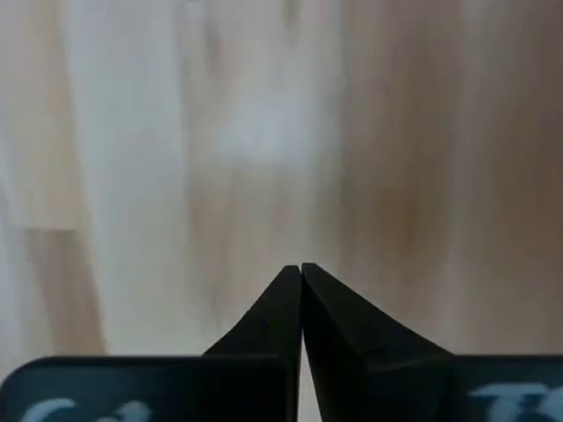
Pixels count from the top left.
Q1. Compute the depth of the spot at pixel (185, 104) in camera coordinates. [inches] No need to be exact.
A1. About 5 in.

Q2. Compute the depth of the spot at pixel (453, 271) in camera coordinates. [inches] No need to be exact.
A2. About 5 in.

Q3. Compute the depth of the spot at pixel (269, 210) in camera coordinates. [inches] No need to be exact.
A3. About 5 in.

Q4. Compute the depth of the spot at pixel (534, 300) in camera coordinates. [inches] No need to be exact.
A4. About 5 in.

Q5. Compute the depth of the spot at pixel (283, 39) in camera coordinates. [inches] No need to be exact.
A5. About 5 in.

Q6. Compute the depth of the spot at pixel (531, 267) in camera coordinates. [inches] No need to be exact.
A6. About 5 in.

